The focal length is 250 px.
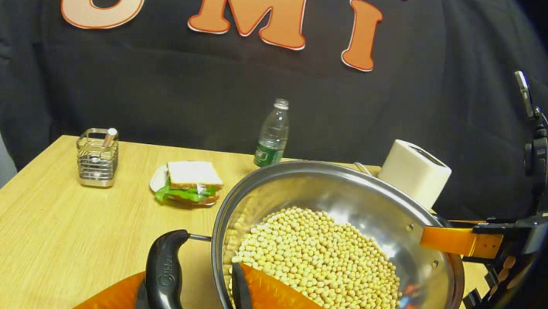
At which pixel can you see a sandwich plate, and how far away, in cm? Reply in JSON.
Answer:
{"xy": [188, 182], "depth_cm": 43.5}

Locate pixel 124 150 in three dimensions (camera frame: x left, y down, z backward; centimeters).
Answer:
(38.4, -1.1, -55.2)

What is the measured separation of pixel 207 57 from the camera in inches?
25.40

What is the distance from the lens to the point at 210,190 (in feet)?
1.485

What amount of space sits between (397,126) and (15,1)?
1429 millimetres

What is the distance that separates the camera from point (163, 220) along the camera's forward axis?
0.378 meters

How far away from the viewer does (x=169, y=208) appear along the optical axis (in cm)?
41.3

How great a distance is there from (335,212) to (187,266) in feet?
0.686

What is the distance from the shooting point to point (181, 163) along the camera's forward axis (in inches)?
19.73

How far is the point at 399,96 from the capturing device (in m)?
0.871

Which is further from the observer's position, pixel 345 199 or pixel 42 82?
pixel 42 82

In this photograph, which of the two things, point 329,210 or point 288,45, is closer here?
point 329,210

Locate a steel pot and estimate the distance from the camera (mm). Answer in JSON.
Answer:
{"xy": [354, 200], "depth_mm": 312}

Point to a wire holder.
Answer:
[97,157]

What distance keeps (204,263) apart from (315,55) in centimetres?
72.8

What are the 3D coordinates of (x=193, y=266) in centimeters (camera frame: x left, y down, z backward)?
(9.5, 17.1, -28.4)

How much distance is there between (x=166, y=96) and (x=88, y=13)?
0.390m

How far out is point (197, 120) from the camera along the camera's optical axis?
739 mm

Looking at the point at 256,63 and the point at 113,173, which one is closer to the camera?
the point at 113,173

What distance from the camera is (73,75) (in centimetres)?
52.7
